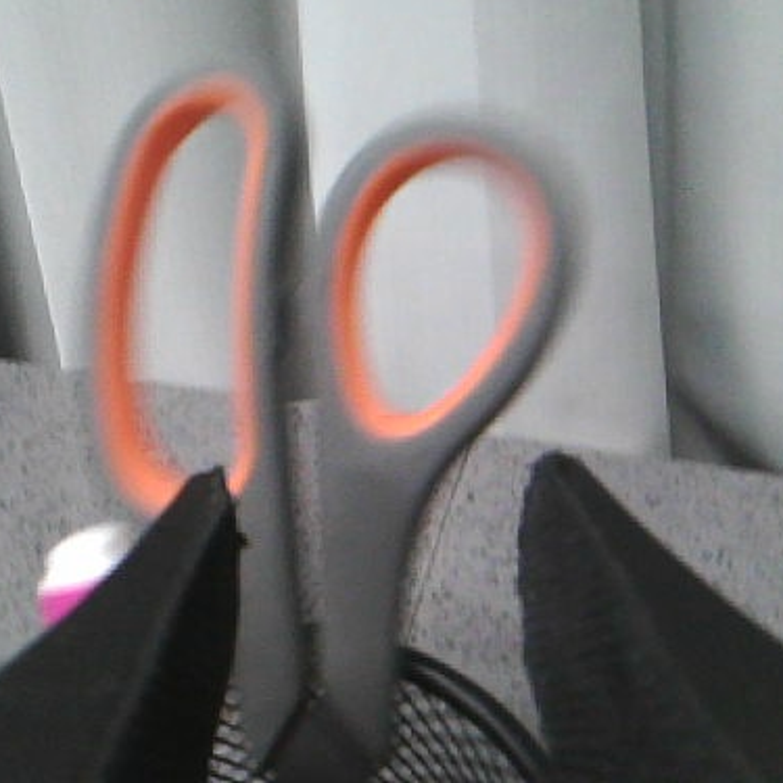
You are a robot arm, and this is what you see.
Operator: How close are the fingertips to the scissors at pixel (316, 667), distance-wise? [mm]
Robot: 19 millimetres
